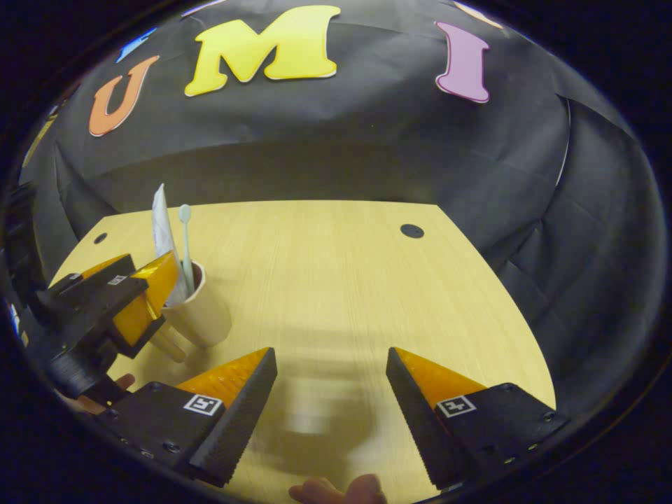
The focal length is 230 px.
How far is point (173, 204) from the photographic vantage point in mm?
528

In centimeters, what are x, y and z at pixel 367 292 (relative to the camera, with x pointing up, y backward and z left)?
(-7.1, -33.8, -4.9)

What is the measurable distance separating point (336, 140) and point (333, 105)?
0.09 metres

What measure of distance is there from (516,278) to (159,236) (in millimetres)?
938

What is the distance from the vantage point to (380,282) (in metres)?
0.36

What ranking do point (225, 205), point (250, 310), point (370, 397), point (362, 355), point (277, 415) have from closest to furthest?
1. point (277, 415)
2. point (370, 397)
3. point (362, 355)
4. point (250, 310)
5. point (225, 205)

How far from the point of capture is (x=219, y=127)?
0.39 m

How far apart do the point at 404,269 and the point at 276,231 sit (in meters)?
0.28

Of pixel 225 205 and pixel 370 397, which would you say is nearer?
pixel 370 397

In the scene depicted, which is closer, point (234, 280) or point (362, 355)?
point (362, 355)

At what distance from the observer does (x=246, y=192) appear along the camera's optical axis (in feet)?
1.74

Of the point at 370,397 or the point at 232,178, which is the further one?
the point at 232,178

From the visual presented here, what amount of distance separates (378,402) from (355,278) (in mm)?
219

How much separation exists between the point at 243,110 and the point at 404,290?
52.6 cm

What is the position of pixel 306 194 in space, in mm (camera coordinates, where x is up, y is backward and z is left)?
(165, -552, 75)

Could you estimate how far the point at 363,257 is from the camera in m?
0.41

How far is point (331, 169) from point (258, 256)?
0.931 feet

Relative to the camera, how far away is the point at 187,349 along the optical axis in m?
0.23

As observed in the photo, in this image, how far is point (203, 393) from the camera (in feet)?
0.24

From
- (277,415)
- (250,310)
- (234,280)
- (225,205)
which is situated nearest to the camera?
(277,415)

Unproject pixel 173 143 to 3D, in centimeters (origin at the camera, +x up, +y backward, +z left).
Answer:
(31.5, -39.1, 40.8)

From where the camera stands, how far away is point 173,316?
182 millimetres

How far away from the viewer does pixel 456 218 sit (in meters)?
0.58
